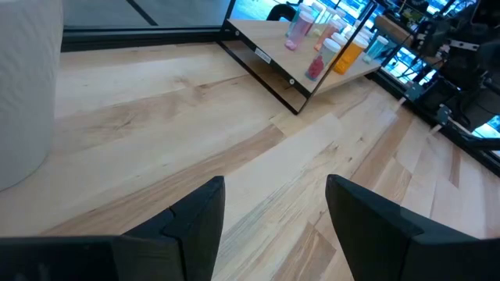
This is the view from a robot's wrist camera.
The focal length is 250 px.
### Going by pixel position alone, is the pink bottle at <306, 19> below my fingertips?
No.

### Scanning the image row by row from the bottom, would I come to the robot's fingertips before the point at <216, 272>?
No.

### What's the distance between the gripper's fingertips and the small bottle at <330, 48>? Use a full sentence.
Measured at the fingertips, my distance to the small bottle at <330, 48> is 31.9 centimeters.

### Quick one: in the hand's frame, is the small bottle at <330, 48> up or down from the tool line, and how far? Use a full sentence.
The TCP, moving up or down in the end effector's frame to center on the small bottle at <330, 48>, needs to go 6.1 centimeters up.

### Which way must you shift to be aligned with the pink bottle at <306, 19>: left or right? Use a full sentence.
To bring the tool in line with the pink bottle at <306, 19>, nudge it right.

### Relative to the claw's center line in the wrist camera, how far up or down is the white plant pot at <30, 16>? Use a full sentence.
In the tool frame, the up-or-down offset from the tool line to the white plant pot is 7.0 centimeters up.

